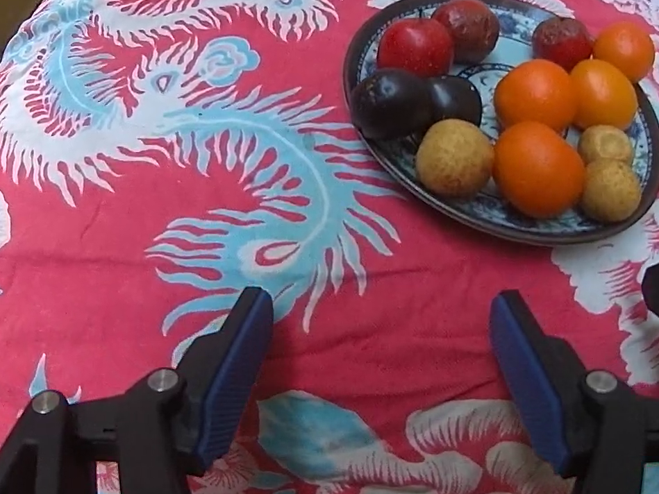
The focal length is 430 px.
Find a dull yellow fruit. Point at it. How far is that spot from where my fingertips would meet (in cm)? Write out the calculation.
Where the fingertips would meet: at (377, 297), depth ≈ 13.1 cm
Dull yellow fruit: at (456, 152), depth ≈ 12.8 cm
Ahead = object depth - fingertip depth = 12.8 - 13.1 = -0.3 cm
Right of the fingertips ≈ 2.4 cm
Down from the fingertips ≈ -4.5 cm
Distance = √(ahead² + right² + down²) = √((-0.3)² + 2.4² + (-4.5)²) = 5.1 cm
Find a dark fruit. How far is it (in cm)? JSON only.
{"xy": [471, 23], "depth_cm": 16.9}
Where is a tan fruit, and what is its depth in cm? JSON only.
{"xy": [603, 142], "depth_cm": 14.9}
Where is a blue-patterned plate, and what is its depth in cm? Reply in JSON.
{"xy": [487, 211], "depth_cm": 14.3}
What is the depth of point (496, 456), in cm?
10.5
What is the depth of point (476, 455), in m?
0.105
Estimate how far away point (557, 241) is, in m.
0.130
